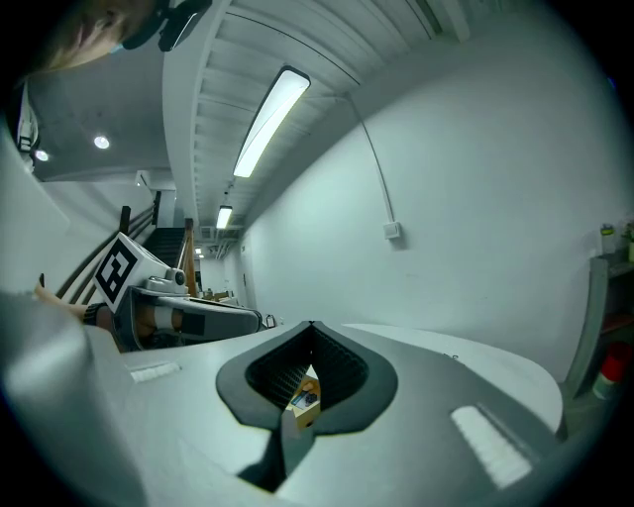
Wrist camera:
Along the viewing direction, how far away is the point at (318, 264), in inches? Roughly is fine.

around 53 inches

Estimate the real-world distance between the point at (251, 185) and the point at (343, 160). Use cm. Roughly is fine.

around 178 centimeters

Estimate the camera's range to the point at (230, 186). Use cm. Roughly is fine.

around 210 centimeters

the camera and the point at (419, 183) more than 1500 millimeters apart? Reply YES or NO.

NO

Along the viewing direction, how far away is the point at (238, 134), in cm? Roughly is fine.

around 121 centimeters

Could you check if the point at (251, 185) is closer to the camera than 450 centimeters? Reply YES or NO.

YES

